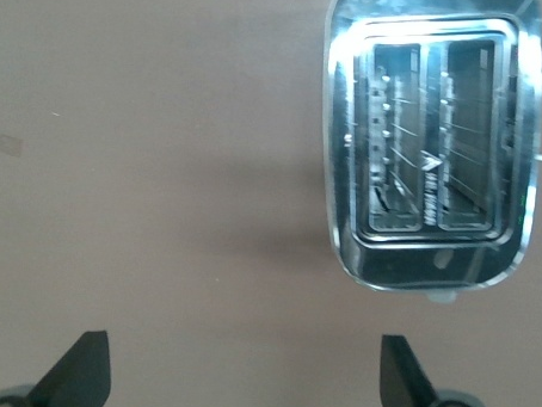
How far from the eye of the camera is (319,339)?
59.1 cm

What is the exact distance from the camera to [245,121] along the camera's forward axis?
20.90 inches

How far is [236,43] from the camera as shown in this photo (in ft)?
1.673

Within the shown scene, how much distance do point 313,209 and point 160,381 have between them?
1.025 feet

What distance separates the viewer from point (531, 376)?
0.575m

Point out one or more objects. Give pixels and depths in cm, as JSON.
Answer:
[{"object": "toaster", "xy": [438, 122], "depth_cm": 33.5}]

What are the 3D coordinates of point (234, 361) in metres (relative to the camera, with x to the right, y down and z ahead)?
(-0.047, 0.203, 0.610)

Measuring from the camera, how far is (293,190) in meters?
0.546

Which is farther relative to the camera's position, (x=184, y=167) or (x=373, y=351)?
(x=373, y=351)

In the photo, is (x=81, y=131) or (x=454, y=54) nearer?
(x=454, y=54)

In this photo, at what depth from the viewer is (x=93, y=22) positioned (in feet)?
1.704

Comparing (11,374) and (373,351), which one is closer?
(373,351)

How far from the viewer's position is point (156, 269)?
1.929 feet

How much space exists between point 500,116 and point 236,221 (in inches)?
12.68

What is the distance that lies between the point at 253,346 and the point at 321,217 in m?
0.192

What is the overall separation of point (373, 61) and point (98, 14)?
0.347m

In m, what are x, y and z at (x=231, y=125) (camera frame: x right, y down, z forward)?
(-0.046, -0.091, 0.534)

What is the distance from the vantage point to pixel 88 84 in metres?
0.537
